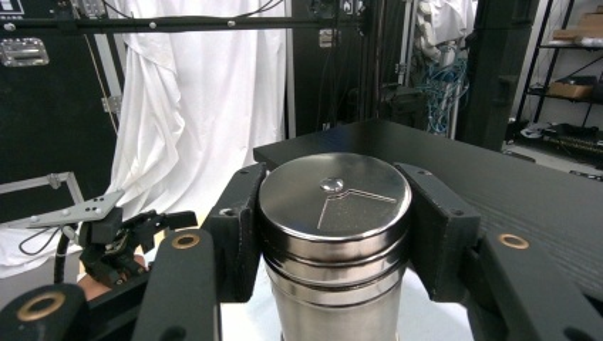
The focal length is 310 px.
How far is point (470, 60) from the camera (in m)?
2.17
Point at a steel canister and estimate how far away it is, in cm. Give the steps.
Pixel: (336, 195)
Opposite edges: (263, 247), (407, 247)
Apparent size = 407 - 263 = 144 px
Actual size: about 3.7 cm
Depth = focal length * actual size / apparent size = 310 * 3.7 / 144 = 8.0 cm
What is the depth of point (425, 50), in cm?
240.8
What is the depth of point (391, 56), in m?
2.30
